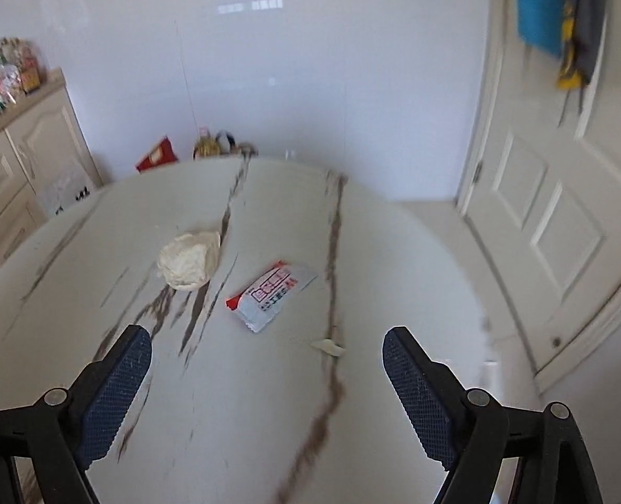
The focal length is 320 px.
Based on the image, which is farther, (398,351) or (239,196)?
(239,196)

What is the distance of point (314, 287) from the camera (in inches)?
9.64

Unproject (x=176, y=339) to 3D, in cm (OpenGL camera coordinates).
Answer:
(-9.4, -6.3, -21.2)

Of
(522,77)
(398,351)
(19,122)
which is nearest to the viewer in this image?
(398,351)

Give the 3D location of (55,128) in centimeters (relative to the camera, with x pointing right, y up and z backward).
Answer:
(-83.9, 41.7, -78.0)

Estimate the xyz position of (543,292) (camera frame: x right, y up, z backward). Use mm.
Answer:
(705, -124, -788)

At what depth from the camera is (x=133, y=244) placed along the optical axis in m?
0.283

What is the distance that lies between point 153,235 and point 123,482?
0.227 metres

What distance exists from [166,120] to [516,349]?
54.69 inches

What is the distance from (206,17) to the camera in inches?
29.78

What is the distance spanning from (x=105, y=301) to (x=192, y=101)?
926 millimetres

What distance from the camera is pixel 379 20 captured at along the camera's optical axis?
0.811 meters

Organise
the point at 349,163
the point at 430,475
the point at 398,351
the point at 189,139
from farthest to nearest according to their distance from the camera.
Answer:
the point at 349,163, the point at 189,139, the point at 430,475, the point at 398,351

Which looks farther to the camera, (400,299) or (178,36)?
(178,36)

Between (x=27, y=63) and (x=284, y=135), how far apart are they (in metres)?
0.974

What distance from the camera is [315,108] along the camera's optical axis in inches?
40.24

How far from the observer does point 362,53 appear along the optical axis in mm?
894

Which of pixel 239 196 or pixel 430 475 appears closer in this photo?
pixel 430 475

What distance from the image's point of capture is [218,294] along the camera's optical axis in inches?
9.43

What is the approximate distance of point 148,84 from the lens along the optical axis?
0.876m

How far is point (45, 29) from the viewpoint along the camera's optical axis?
2.044 feet

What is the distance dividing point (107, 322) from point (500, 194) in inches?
46.34

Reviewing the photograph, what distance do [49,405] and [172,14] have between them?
1.074m
